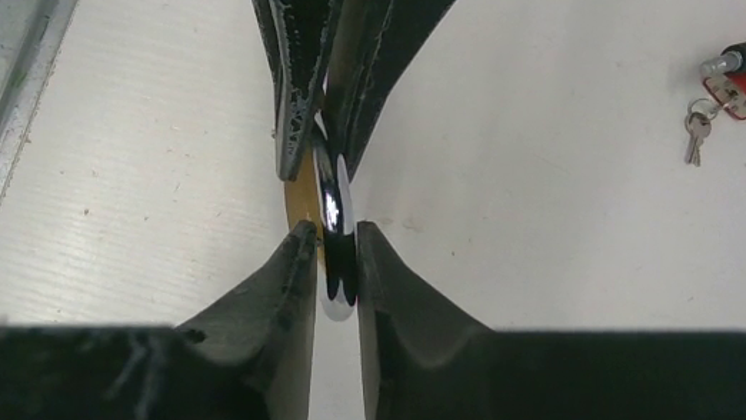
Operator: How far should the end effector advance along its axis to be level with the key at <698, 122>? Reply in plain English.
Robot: The forward offset of the key at <698, 122> from the gripper's fingertips along the approach axis is 15.1 cm.
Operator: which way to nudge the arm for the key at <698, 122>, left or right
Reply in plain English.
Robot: The key at <698, 122> is positioned to the gripper's right.
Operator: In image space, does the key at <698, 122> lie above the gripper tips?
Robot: Yes.
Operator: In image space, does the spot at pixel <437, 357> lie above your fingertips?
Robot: No.
